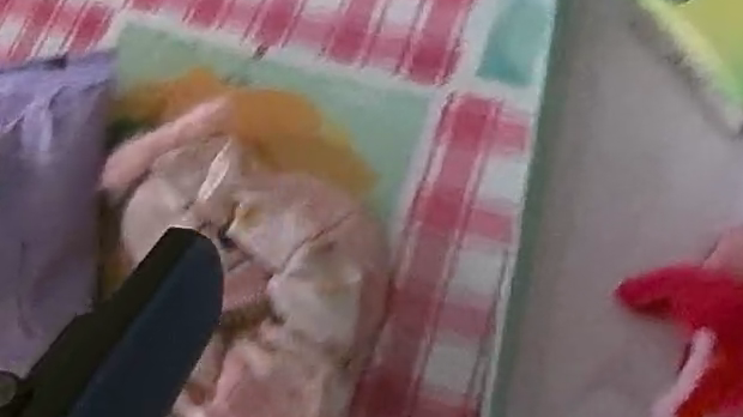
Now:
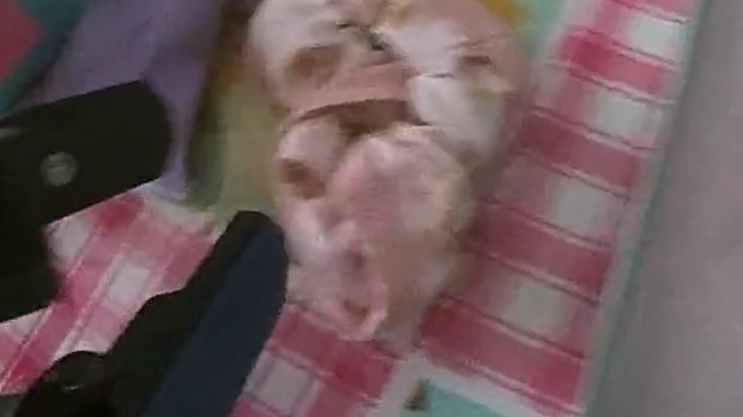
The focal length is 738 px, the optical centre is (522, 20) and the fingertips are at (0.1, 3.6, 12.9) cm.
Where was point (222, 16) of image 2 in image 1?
[96, 214]
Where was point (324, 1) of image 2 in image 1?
[178, 207]
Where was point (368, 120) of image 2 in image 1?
[238, 321]
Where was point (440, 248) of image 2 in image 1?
out of view
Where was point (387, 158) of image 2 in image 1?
[258, 365]
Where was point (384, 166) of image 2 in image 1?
[257, 373]
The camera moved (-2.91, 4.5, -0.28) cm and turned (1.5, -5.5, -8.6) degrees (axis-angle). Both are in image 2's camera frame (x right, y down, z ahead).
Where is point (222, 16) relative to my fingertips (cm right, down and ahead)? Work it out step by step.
Same point in image 1: (96, 214)
Lens distortion: too large to triangulate
Estimated depth: about 20.4 cm
Right of the camera: about -8.8 cm
Down from the camera: about -0.1 cm
From the fingertips = (right, down, depth) - fingertips = (-8.8, -0.1, 20.4) - (0.1, 3.6, 12.9) = (-8.9, -3.7, 7.5) cm
Between the fingers? no
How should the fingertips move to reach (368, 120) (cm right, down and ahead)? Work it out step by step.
Same point in image 1: (238, 321)
Lens distortion: too large to triangulate
Estimated depth: about 16.9 cm
Right of the camera = (x - centre x) * depth / focal length = (368 - 522) * 16.9 / 738 = -3.5 cm
Down from the camera = (y - centre y) * depth / focal length = (120 - 20) * 16.9 / 738 = 2.3 cm
From the fingertips = (right, down, depth) - fingertips = (-3.5, 2.3, 16.9) - (0.1, 3.6, 12.9) = (-3.6, -1.3, 4.0) cm
Between the fingers? no
